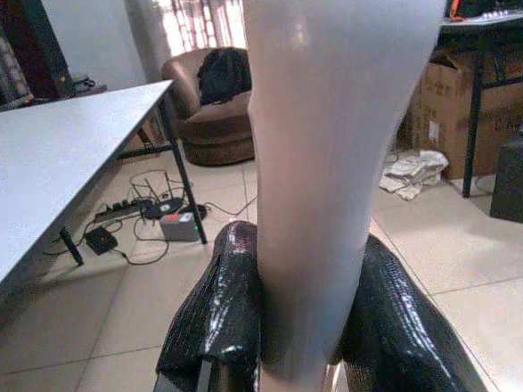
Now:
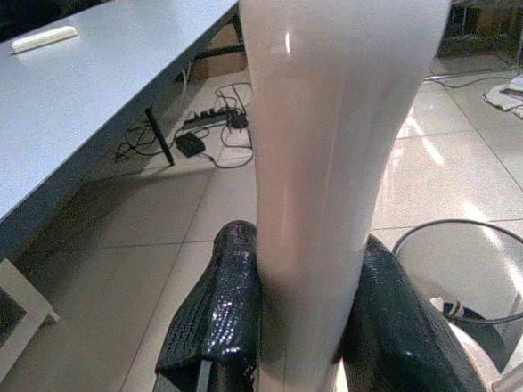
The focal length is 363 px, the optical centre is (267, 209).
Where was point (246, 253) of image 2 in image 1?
on the gripper
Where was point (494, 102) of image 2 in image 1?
[381, 184]
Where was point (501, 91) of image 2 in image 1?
[385, 175]
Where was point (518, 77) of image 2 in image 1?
[397, 163]
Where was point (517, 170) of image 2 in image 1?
[404, 249]
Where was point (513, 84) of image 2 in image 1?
[394, 169]
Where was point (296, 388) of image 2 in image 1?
on the gripper
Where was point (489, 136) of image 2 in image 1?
[380, 217]
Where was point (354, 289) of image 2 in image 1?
on the gripper
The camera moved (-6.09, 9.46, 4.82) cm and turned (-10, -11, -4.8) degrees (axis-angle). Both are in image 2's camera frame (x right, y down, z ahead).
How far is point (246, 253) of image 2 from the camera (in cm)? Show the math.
In image 1: it moves with the camera, so can't triangulate
Depth ≈ 7.6 cm
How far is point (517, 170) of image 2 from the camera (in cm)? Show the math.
In image 1: (404, 249)
Lens distortion: small
With the camera's turn undone = (404, 249) rotated by (10, 11, 4.8) degrees = (488, 202)
Shift in y = 202 − 170 = 32 px
Pixels from centre = 202 − 209 = -7 px
Depth = (focal length × move down − pixels from centre × move ahead) / shift = (363 × 9.46 − (-7) × 4.82) / 32 = (3433.98 − (-33.74)) / 32 = 3467.72 / 32 = 108.4 cm
